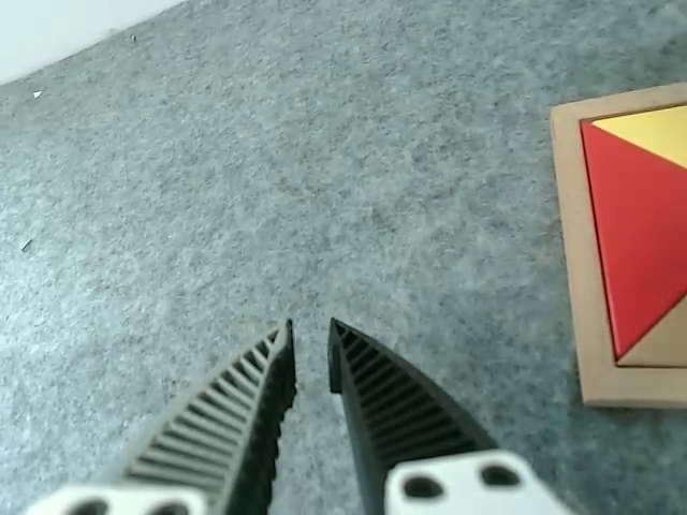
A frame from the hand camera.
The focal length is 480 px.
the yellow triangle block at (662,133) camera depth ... 0.181 m
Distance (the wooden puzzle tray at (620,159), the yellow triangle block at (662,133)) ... 0.018 m
